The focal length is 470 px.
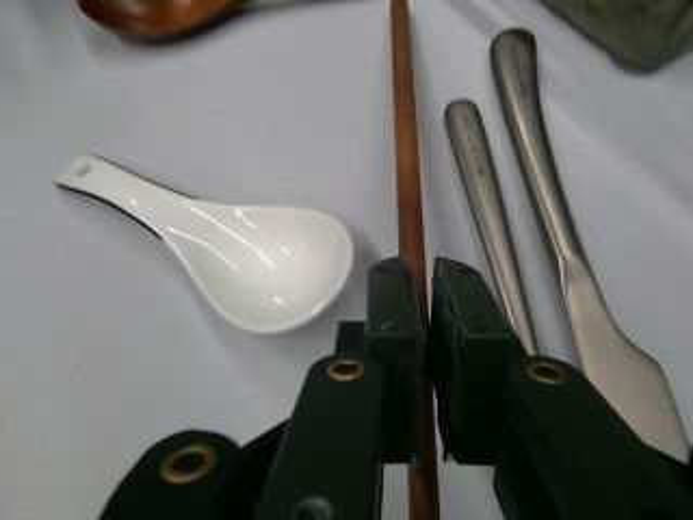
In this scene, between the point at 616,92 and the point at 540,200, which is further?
the point at 616,92

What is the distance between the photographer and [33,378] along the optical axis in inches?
6.05

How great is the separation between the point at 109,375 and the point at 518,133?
0.156 metres

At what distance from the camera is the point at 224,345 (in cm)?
14.8

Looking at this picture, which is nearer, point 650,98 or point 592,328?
point 592,328

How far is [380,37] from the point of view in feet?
0.663

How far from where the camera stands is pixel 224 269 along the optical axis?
0.503 ft

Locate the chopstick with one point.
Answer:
[406, 163]

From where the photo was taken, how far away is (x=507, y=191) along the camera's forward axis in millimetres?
156

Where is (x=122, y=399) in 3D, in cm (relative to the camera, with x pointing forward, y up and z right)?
(14.5, -4.2, -6.7)

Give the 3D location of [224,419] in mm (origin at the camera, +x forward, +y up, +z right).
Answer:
(137, -46, -35)

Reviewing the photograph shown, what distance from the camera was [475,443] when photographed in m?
0.073

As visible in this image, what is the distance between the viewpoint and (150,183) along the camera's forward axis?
0.167 m

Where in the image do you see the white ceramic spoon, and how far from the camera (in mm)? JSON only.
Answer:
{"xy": [239, 250], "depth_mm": 156}

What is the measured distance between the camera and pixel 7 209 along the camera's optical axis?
0.190m

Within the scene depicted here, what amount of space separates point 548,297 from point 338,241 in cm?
6.5

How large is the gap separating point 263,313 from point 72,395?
0.067m

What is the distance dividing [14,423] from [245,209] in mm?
96

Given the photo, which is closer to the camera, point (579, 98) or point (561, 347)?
point (561, 347)
